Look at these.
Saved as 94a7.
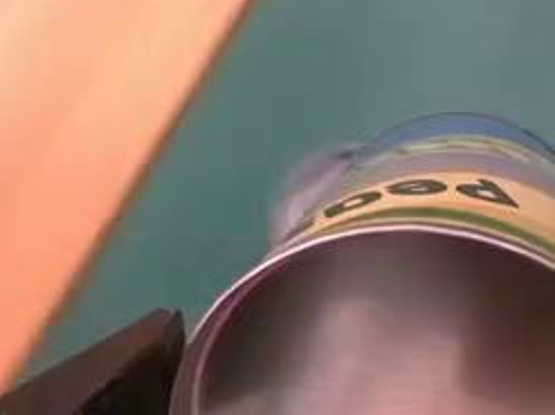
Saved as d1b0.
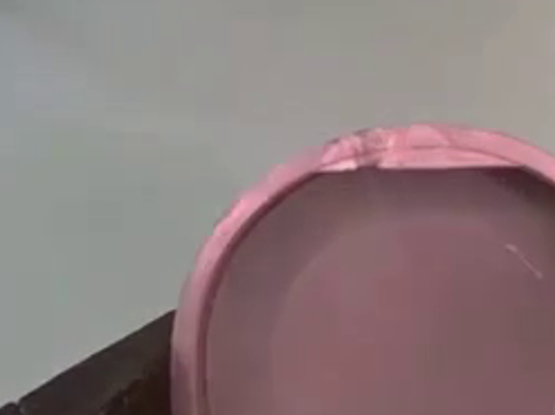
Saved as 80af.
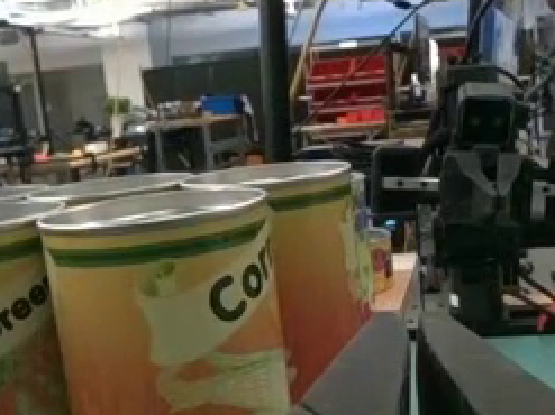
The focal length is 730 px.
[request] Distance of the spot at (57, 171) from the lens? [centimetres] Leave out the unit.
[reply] 483.2
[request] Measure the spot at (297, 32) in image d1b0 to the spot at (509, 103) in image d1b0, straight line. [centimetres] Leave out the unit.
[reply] 12.1
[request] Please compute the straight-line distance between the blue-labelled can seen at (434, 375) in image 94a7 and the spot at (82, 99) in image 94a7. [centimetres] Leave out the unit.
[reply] 17.4
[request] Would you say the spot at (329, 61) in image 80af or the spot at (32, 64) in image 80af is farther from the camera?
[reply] spot at (32, 64) in image 80af
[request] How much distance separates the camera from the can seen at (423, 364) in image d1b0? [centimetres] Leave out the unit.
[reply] 9.7
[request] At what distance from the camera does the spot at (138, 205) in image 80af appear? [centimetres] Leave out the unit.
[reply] 21.8
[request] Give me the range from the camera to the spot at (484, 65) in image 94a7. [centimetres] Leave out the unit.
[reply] 37.6
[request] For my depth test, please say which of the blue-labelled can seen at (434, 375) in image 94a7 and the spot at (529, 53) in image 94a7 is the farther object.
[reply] spot at (529, 53) in image 94a7
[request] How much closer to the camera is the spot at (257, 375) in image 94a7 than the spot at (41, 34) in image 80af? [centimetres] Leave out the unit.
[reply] 529.9
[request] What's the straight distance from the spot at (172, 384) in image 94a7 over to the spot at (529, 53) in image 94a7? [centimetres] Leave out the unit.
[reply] 32.9
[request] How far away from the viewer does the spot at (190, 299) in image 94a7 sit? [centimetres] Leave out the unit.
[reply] 37.1
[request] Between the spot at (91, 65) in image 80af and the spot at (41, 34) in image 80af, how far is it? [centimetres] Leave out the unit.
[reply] 39.4
